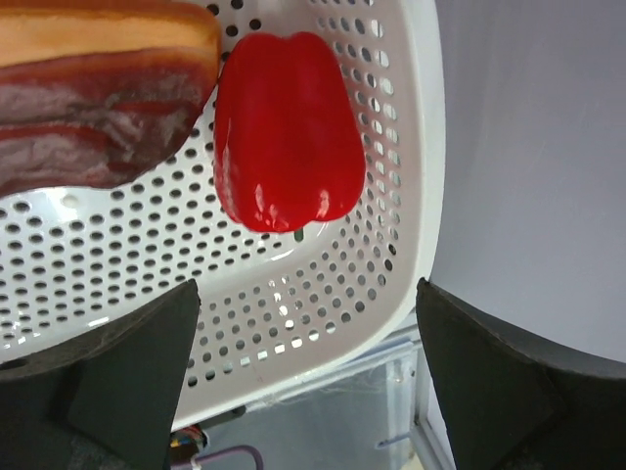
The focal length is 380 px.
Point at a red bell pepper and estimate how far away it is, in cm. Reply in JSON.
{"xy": [290, 159], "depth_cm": 15.9}
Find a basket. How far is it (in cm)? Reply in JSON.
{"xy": [291, 308], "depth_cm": 26.2}
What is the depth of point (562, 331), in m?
0.207
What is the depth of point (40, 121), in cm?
16.1
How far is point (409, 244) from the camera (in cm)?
19.1
